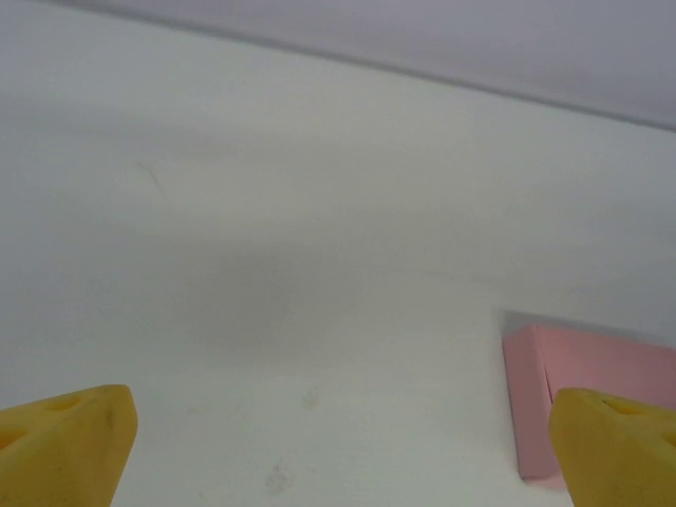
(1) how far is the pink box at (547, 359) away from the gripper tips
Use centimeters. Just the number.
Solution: 25.4
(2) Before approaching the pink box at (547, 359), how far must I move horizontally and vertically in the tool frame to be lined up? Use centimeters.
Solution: right 14.8, then down 12.6
